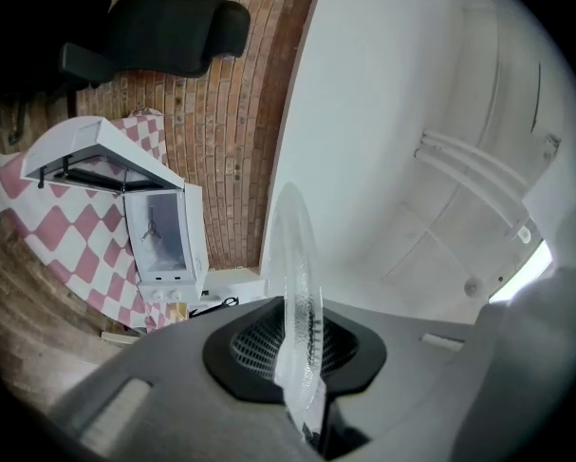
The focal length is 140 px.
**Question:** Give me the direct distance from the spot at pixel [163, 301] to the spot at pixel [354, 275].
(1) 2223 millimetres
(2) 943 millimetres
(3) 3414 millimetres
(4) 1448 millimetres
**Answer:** (1) 2223 millimetres

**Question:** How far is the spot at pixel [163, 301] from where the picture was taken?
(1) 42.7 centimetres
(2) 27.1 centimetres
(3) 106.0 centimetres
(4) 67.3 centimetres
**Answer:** (1) 42.7 centimetres

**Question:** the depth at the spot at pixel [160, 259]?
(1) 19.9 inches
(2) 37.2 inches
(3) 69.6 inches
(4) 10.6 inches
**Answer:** (1) 19.9 inches

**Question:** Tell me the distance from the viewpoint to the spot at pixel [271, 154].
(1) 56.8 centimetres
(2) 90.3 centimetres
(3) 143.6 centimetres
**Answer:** (2) 90.3 centimetres

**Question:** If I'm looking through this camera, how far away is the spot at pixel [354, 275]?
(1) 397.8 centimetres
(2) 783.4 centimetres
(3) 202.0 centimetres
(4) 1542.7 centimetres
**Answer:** (3) 202.0 centimetres

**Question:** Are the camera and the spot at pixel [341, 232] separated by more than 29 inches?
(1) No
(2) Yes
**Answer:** (2) Yes

